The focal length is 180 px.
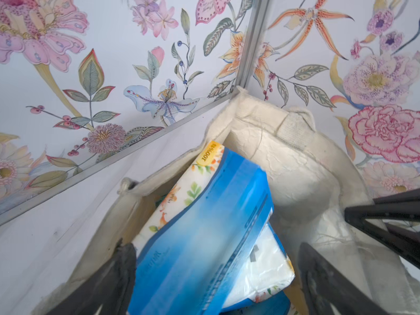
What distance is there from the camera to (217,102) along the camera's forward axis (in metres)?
0.621

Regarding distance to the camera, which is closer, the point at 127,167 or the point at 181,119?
the point at 127,167

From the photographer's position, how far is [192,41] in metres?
0.426

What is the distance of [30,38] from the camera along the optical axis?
258mm

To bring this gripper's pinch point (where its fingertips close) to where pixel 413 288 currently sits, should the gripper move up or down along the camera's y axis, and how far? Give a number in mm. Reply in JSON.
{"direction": "down", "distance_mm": 48}

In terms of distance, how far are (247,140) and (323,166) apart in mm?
88

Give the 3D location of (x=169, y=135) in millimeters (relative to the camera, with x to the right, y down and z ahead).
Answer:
(-114, -61, 510)

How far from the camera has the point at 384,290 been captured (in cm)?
14.1

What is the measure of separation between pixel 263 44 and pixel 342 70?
234mm

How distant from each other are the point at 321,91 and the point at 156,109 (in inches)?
17.71

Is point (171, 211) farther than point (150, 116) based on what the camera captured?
No

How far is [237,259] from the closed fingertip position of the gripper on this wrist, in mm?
66

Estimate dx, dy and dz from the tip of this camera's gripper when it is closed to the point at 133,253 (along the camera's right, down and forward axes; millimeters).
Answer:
(-44, -1, 0)

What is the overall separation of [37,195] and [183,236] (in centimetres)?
44.6

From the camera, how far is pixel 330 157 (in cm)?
18.3

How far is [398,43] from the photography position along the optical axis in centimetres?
31.1

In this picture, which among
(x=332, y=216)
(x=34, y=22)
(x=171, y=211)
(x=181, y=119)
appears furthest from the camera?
(x=181, y=119)

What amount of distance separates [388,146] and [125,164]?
63.0cm

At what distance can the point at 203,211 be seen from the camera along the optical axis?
15.0 centimetres

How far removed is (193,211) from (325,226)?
0.157 metres

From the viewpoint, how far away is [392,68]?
332 mm

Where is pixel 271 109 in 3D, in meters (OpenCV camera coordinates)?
(0.068, -0.050, 0.190)

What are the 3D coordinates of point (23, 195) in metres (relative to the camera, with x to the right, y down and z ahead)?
(-0.398, 0.076, 0.398)

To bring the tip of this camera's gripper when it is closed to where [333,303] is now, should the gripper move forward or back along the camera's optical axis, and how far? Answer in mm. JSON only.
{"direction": "back", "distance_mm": 29}

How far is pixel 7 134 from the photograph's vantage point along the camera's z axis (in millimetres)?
316

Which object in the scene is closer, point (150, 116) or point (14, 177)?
point (14, 177)

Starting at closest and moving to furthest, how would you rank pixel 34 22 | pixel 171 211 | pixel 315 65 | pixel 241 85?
pixel 171 211 < pixel 34 22 < pixel 315 65 < pixel 241 85
